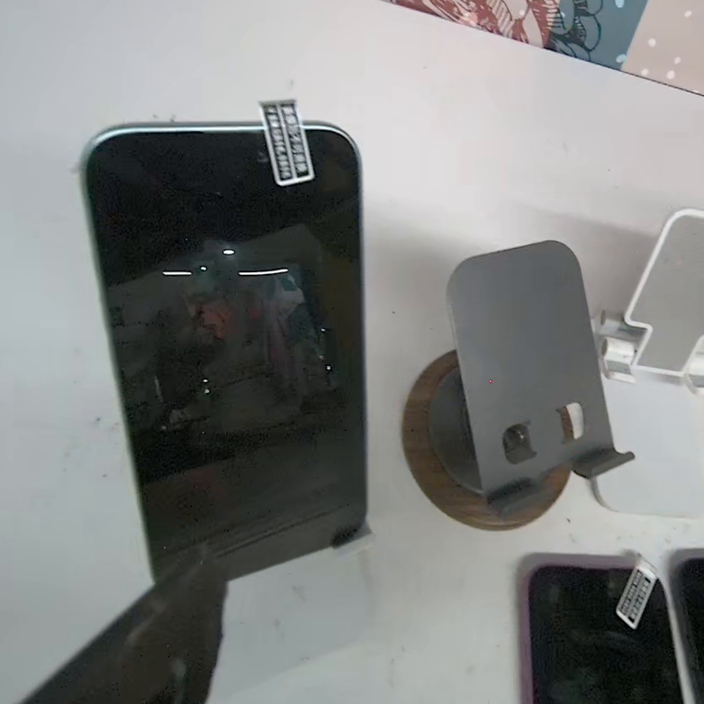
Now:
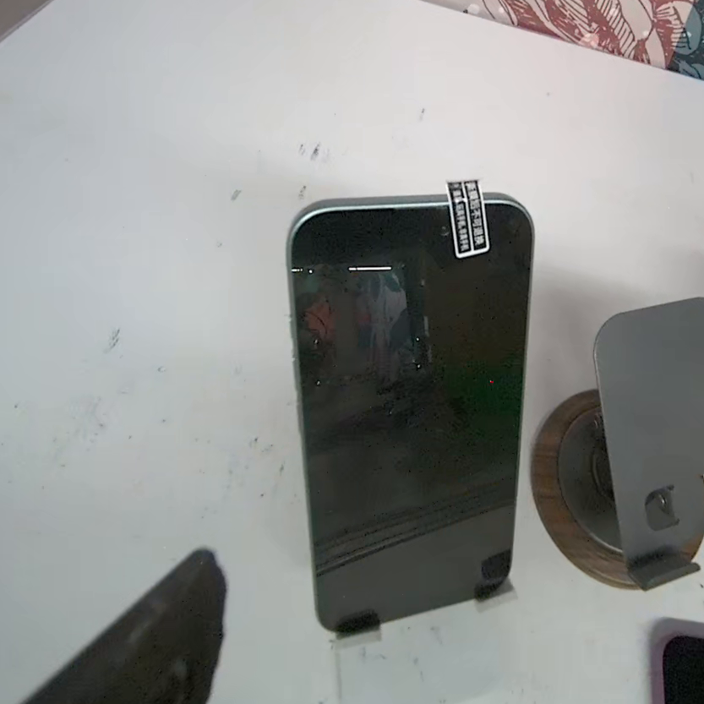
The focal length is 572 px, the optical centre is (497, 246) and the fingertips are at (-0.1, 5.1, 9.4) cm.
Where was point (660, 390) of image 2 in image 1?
[515, 329]
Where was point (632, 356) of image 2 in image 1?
[486, 298]
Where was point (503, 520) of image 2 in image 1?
[355, 466]
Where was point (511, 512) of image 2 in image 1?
[362, 458]
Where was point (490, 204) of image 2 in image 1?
[311, 130]
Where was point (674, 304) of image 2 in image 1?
[525, 247]
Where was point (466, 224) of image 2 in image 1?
[286, 150]
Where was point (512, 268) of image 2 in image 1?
[340, 195]
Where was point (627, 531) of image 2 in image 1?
[485, 467]
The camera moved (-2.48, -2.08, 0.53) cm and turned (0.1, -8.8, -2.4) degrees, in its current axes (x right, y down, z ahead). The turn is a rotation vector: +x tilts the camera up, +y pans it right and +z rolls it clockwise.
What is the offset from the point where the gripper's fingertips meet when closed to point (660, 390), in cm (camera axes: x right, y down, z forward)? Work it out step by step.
Match in image 1: (515, 329)
Lens distortion: small
With the camera's turn undone = (515, 329) rotated by (-0.1, 8.8, 2.4) degrees = (600, 334)
Disparity in x = 600 - 660 = -60 px
Pixels from centre = 600 - 497 = 103 px
Depth = (focal length * move right - pixels from centre * move ahead) / disparity = (572 * (-2.48) - 103 * 0.53) / (-60) = (-1418.56 - 54.59) / (-60) = -1473.15 / (-60) = 24.6 cm
Right of the camera ≈ 7.0 cm
Down from the camera ≈ 5.7 cm
From the fingertips = (right, down, depth) - fingertips = (7.0, 5.7, 24.6) - (-0.1, 5.1, 9.4) = (7.1, 0.6, 15.2) cm
Between the fingers? no
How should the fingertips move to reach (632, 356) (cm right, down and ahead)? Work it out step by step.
Match in image 1: (486, 298)
Lens distortion: small
With the camera's turn undone = (486, 298) rotated by (-0.1, 8.8, 2.4) degrees = (572, 301)
Disparity in x = 572 - 632 = -60 px
Pixels from centre = 572 - 497 = 75 px
Depth = (focal length * move right - pixels from centre * move ahead) / disparity = (572 * (-2.48) - 75 * 0.53) / (-60) = (-1418.56 - 39.75) / (-60) = -1458.31 / (-60) = 24.3 cm
Right of the camera ≈ 5.8 cm
Down from the camera ≈ 4.4 cm
From the fingertips = (right, down, depth) - fingertips = (5.8, 4.4, 24.3) - (-0.1, 5.1, 9.4) = (5.9, -0.7, 14.9) cm
Between the fingers? no
